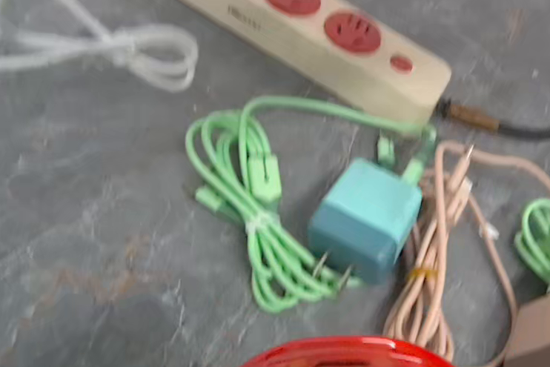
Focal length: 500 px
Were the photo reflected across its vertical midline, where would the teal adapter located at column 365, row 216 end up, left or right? Left.
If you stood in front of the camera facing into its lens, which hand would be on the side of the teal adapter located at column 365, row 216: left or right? Left.
